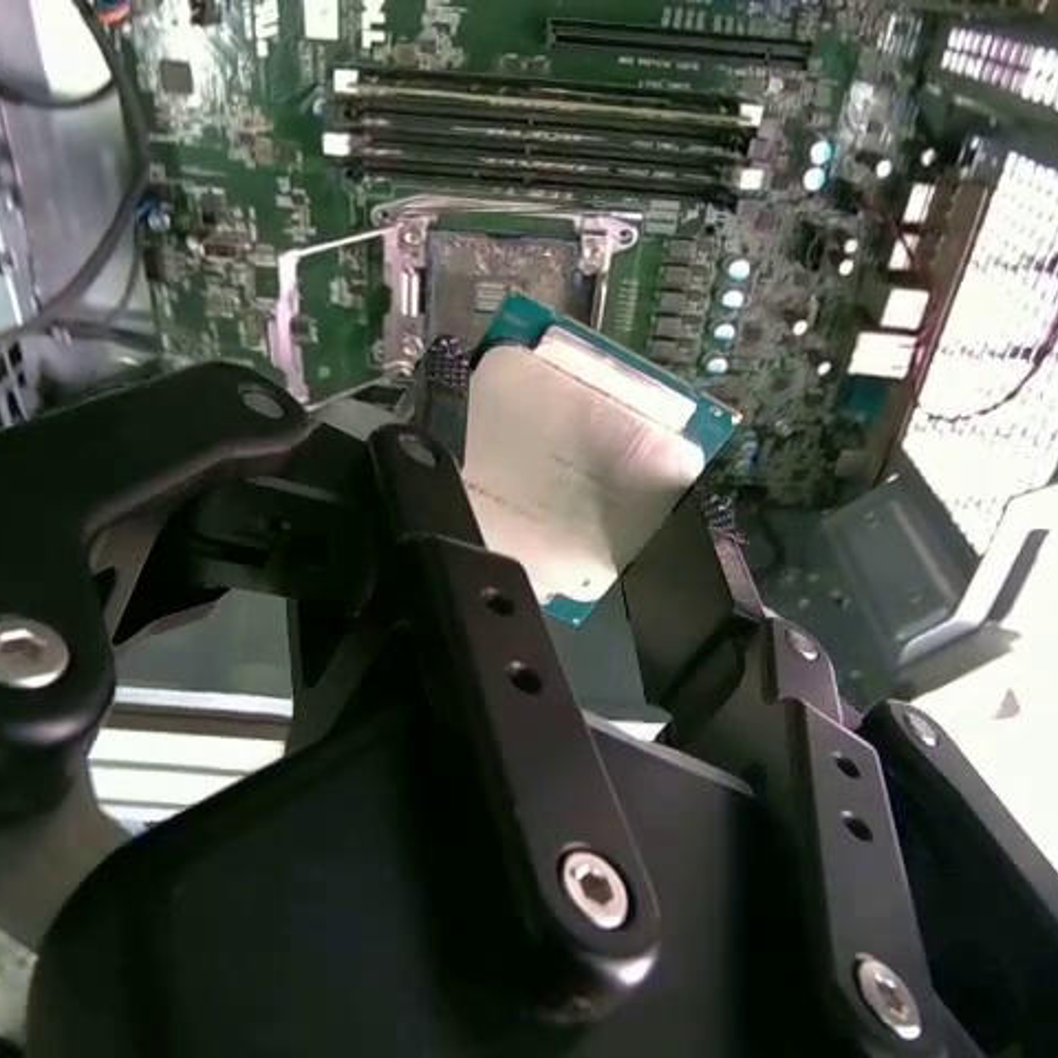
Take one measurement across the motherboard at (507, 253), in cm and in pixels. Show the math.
Actual size: about 28.9 cm
Opposite edges: (146, 253), (887, 253)
Size in the image = 887 - 146 = 741 px
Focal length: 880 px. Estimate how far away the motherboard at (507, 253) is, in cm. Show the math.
Distance = focal length * actual size / size in the image = 880 * 28.9 / 741 = 34.3 cm
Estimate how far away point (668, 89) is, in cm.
30.7
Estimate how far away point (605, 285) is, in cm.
34.4
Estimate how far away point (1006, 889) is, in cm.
9.1
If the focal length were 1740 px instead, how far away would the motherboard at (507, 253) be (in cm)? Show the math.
Distance = focal length * actual size / size in the image = 1740 * 28.9 / 741 = 67.9 cm
